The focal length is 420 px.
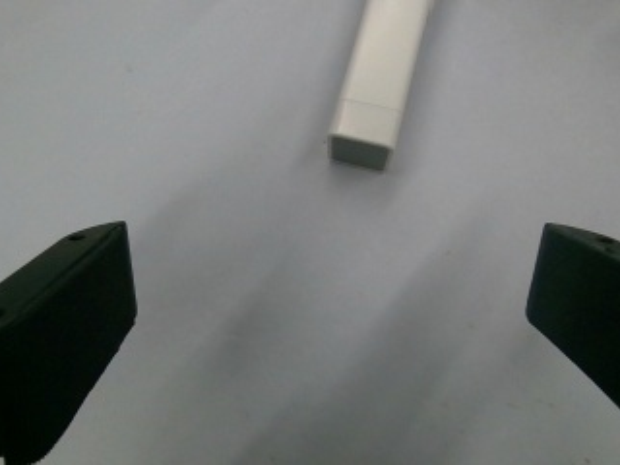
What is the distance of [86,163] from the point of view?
14.5 centimetres

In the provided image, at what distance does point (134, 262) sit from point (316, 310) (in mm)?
61

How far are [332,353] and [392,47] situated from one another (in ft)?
0.323

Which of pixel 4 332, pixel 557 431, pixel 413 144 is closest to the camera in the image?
pixel 4 332

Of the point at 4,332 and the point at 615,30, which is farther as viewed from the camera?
the point at 615,30

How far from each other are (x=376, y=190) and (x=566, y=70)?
8.0 centimetres

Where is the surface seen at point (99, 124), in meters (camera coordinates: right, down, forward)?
(-0.076, -0.039, 0.149)

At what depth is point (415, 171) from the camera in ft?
0.455

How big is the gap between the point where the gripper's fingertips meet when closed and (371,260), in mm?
24

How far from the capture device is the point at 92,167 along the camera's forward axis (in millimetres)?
145

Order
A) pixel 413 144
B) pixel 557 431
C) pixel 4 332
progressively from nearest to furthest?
pixel 4 332 → pixel 557 431 → pixel 413 144

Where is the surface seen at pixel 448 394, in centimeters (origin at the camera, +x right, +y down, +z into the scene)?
(3.9, 4.6, 11.9)

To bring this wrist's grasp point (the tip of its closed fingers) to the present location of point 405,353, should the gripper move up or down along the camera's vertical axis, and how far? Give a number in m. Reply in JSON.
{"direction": "down", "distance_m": 0.033}

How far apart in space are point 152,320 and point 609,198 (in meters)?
0.148

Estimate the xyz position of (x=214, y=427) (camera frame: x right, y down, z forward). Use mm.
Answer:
(-28, 56, 119)

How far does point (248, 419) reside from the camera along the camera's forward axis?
0.120m

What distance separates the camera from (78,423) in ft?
0.397

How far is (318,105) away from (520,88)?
0.228ft

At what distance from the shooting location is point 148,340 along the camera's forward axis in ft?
0.418

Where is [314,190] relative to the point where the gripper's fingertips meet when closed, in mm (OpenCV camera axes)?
(-6, -16, 27)

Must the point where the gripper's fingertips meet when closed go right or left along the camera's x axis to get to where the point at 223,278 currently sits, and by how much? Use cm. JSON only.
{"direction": "left", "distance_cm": 3.4}

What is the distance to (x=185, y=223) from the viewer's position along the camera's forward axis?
0.137m

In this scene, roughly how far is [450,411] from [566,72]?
120 millimetres

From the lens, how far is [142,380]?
0.406ft

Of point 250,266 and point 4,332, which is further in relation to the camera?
point 250,266

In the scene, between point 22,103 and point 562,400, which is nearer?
point 562,400

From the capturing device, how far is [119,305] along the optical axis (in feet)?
0.276
